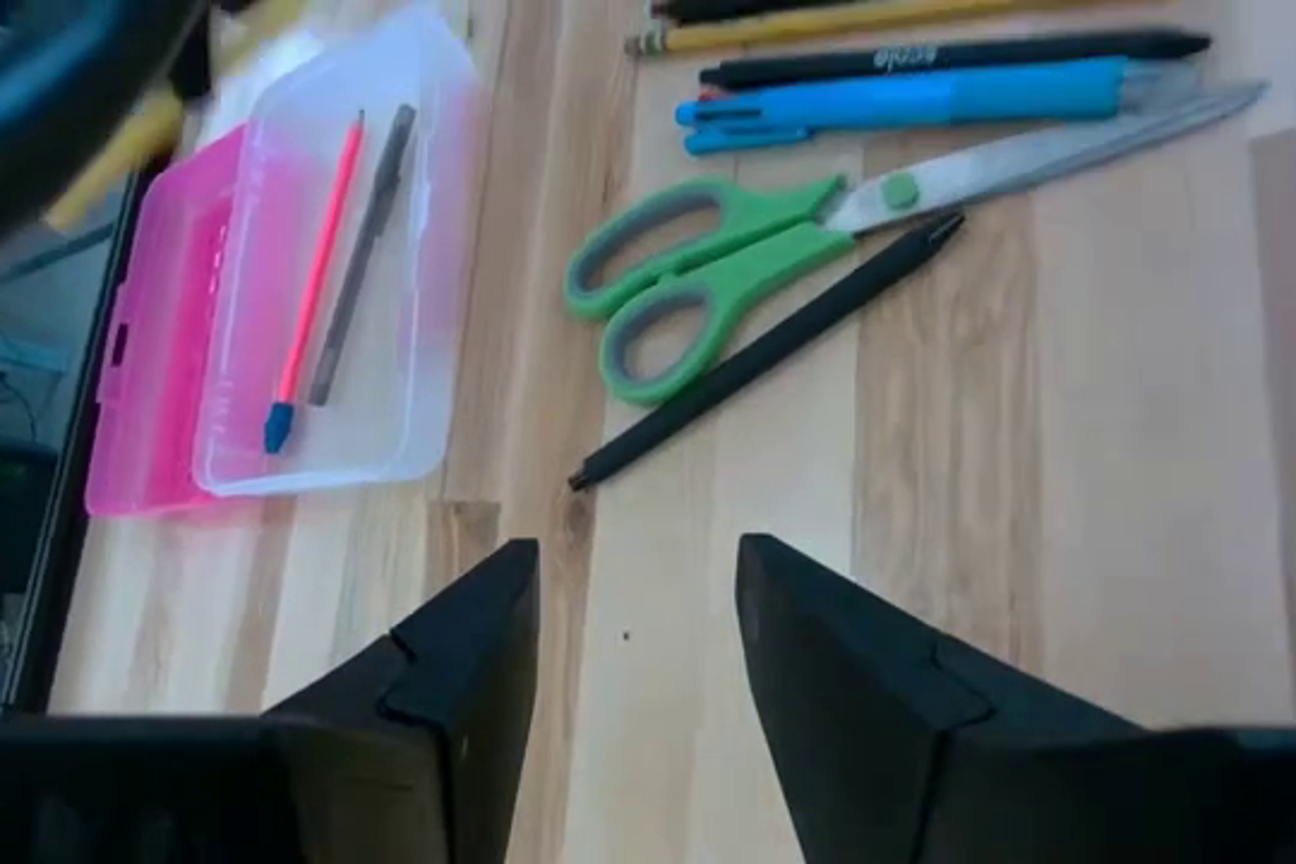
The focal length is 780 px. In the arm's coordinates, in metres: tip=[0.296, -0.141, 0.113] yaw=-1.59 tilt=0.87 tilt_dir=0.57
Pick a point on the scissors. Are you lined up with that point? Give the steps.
Scissors: at (723, 253)
Going straight down, the gripper lands at: (871, 640)
Gap right in the picture ≈ -0.028 m
Gap up in the picture ≈ 0.125 m
Picture right, in the arm's axes = (cos(yaw), sin(yaw)) = (cos(-1.59), sin(-1.59)) = (-0.019, -1.000)
Picture up, in the arm's axes = (-sin(yaw), cos(yaw)) = (1.000, -0.019)
Move = gap right × picture right + gap up × picture up = -0.028 × (-0.019, -1.000) + 0.125 × (1.000, -0.019) = (0.126, 0.026) m
Target = tip + move = (0.296, -0.141) + (0.126, 0.026) = (0.422, -0.115) m
Length of the move = √(0.126² + 0.026²) = 0.129 m
Lined up (within 0.02 m)? 0.129 ≥ 0.02, so no
